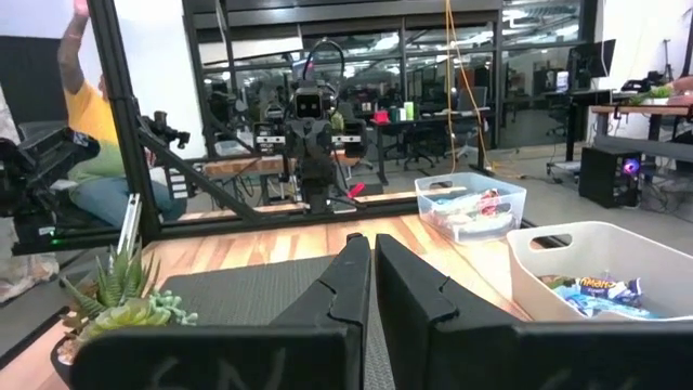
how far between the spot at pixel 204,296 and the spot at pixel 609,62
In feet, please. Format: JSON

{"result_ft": 15.5}

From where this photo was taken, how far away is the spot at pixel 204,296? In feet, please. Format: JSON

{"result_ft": 1.7}

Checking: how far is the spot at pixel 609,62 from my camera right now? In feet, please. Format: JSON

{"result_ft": 12.3}

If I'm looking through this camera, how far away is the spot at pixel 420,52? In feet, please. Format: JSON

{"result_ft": 16.2}

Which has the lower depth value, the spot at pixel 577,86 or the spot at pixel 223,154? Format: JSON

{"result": "spot at pixel 223,154"}

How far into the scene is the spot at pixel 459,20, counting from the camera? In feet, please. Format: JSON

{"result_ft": 15.9}

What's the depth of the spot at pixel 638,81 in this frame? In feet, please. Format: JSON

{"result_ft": 10.9}

